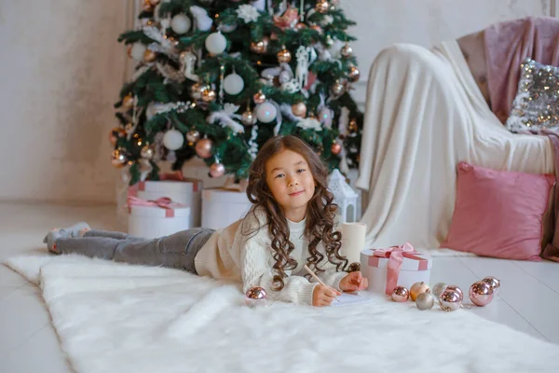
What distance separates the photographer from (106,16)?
13.0 ft

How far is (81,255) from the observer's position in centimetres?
216

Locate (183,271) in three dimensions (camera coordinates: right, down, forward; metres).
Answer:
(-0.30, 0.27, 1.99)

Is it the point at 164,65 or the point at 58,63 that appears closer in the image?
the point at 164,65

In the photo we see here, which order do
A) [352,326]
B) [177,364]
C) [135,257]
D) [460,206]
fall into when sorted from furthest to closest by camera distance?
[460,206], [135,257], [352,326], [177,364]

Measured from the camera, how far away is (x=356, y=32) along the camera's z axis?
3.82 meters

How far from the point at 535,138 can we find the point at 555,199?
267 millimetres

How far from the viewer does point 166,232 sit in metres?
2.71

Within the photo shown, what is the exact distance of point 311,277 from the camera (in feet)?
5.84

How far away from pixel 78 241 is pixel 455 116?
5.35 feet

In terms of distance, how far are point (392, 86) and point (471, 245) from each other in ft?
2.57

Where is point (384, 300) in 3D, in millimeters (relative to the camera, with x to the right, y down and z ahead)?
(282, 307, 1713)

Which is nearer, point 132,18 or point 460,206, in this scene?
point 460,206

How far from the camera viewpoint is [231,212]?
2.93 meters

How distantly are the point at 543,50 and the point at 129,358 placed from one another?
2616 millimetres

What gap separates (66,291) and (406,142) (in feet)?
5.38

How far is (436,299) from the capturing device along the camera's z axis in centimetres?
175

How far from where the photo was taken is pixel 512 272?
7.35ft

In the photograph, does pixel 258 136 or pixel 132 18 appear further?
pixel 132 18

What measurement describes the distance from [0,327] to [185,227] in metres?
1.39

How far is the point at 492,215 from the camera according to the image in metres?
2.55

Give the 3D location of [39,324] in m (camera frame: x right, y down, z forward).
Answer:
(-0.54, 0.31, 1.44)

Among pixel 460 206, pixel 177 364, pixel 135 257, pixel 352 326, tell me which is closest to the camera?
pixel 177 364
